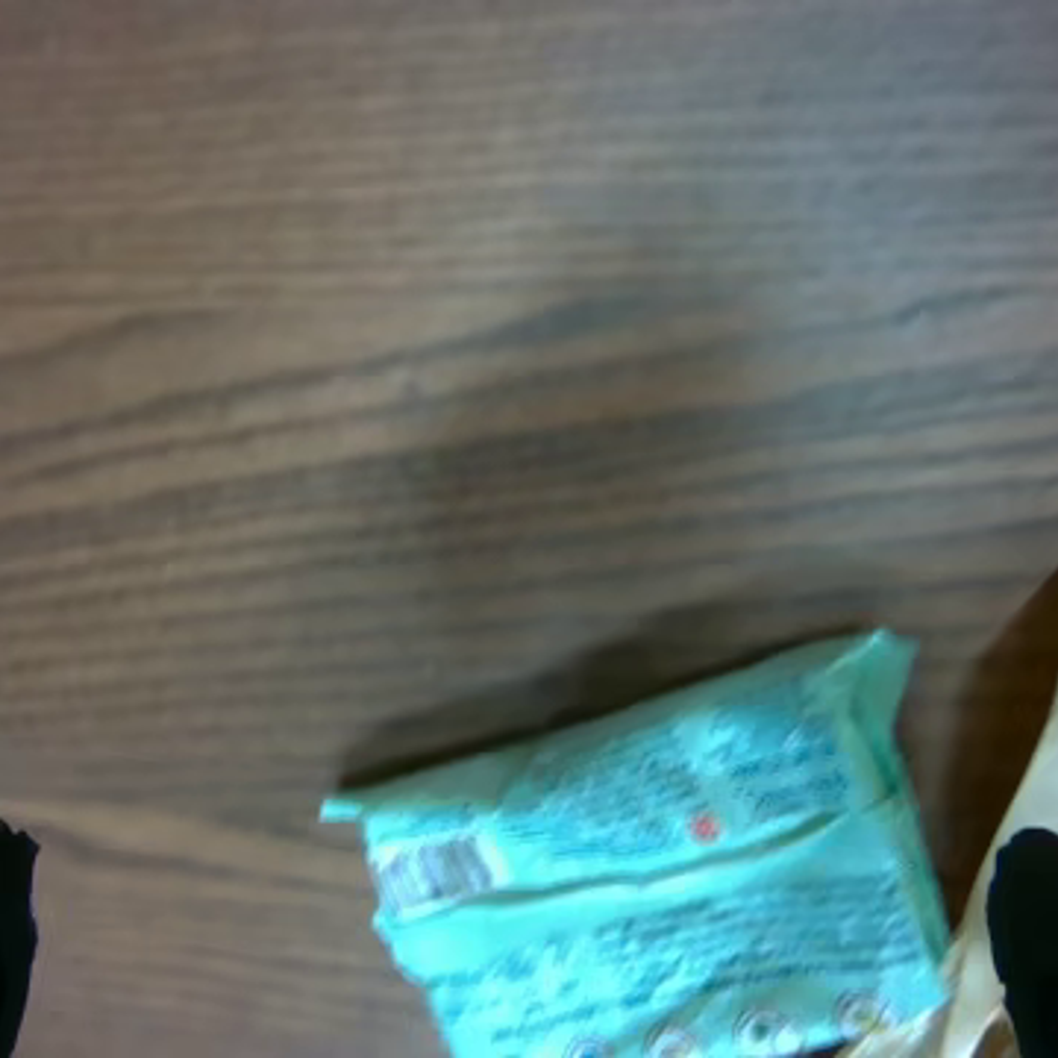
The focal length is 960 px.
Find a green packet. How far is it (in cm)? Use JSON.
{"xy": [656, 883], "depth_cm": 18.8}
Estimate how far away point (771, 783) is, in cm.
17.9
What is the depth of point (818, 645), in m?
0.185
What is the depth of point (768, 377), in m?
0.191
